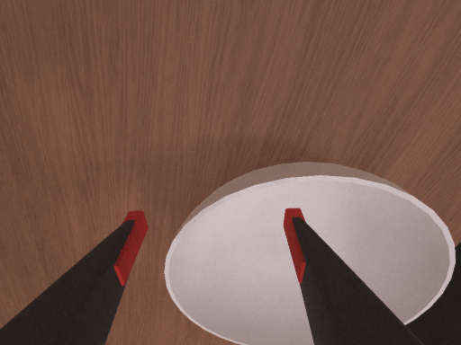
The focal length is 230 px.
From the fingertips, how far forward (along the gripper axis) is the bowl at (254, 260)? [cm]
6.6
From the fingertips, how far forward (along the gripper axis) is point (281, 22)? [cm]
7.2
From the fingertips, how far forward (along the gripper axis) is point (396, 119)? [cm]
6.8
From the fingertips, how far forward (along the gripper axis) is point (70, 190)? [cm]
8.3
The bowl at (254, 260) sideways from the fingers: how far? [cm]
3.3 right
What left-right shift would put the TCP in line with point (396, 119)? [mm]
128 right
